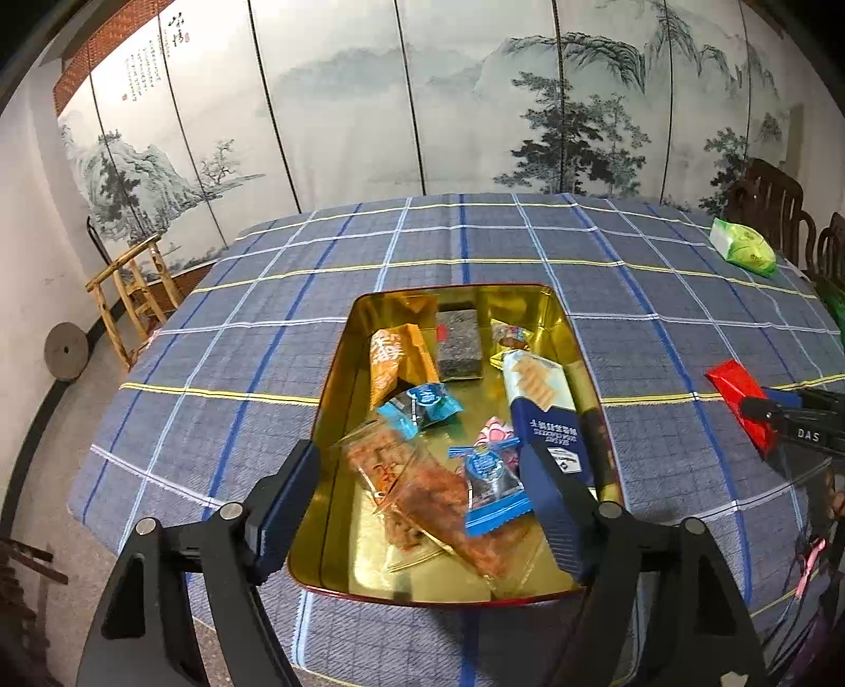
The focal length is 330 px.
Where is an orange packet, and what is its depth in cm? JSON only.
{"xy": [397, 349], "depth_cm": 24.6}
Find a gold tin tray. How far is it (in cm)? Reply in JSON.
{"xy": [338, 551], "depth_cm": 17.9}
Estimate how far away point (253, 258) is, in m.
0.517
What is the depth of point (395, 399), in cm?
23.8
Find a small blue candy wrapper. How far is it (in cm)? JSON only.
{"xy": [421, 406], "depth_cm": 22.4}
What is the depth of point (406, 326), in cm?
28.6
